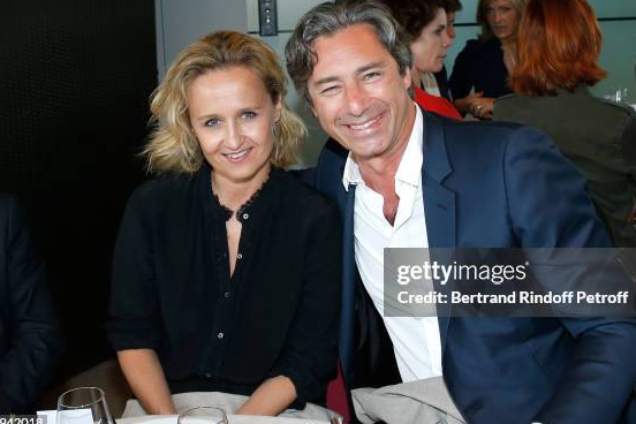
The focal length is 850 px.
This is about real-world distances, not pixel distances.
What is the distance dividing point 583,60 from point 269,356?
1.79m

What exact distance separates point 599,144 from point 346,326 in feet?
4.88

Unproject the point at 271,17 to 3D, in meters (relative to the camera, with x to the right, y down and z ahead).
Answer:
(-0.26, -1.09, 4.78)

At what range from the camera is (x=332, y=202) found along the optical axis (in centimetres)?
211

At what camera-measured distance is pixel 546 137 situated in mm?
1775

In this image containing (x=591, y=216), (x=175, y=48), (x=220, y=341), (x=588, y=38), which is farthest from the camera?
(x=175, y=48)

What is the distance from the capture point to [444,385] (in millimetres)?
1833

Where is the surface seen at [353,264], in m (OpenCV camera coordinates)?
(0.08, 0.12, 1.99)

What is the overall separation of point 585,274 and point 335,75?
2.32 ft

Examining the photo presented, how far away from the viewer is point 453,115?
350cm

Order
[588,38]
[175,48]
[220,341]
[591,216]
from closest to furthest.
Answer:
[591,216]
[220,341]
[588,38]
[175,48]

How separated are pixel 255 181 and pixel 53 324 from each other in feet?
2.05

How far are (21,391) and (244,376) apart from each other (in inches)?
20.7

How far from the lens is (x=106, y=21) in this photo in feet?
12.7

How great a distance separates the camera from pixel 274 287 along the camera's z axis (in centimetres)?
208

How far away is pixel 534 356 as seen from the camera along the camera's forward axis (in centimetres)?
176

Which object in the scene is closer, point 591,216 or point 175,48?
point 591,216

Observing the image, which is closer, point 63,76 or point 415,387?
point 415,387

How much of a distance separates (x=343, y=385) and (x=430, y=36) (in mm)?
1954

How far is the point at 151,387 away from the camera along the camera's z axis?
2.01 m

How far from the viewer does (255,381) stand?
2036mm

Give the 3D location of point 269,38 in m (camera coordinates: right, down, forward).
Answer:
(-0.28, -0.98, 4.82)

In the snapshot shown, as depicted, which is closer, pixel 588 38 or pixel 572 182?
pixel 572 182
